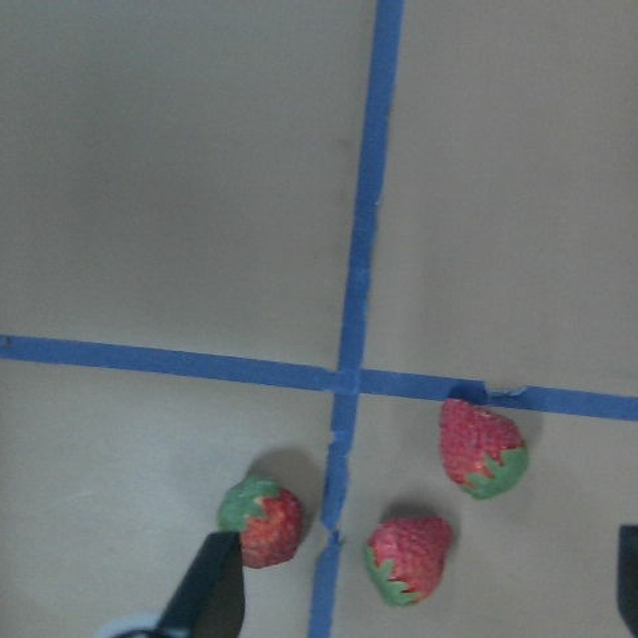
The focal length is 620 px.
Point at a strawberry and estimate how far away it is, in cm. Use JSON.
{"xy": [481, 445], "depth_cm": 21.8}
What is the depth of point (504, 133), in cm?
22.9
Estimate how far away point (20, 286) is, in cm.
24.1
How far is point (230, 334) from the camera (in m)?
0.241
